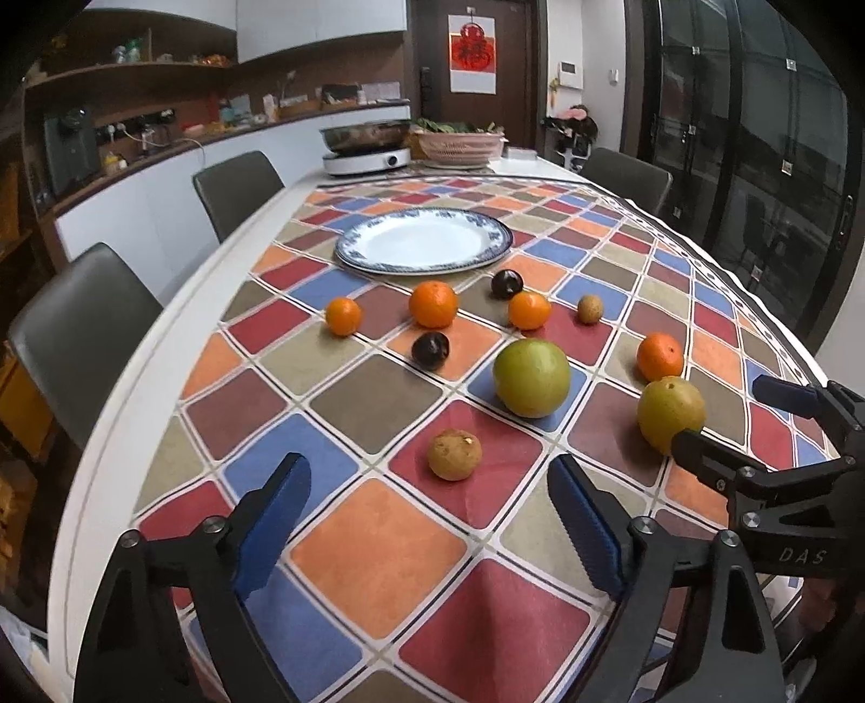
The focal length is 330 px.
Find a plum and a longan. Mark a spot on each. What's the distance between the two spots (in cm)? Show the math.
Plum: pixel (507, 284), depth: about 28.8 cm
Longan: pixel (454, 455), depth: about 16.3 cm
Gap in the image plane: about 13.2 cm
Depth gap = 28.8 - 16.3 = 12.5 cm
Total distance = sqrt(gap in the image plane^2 + depth gap^2) = sqrt(13.2^2 + 12.5^2) = 18.2 cm
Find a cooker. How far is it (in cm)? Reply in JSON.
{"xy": [366, 160], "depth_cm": 71.1}
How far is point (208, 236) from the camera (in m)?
1.031
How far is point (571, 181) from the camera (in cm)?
73.8
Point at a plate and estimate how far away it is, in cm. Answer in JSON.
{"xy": [423, 241], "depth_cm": 39.9}
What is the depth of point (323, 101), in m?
1.499
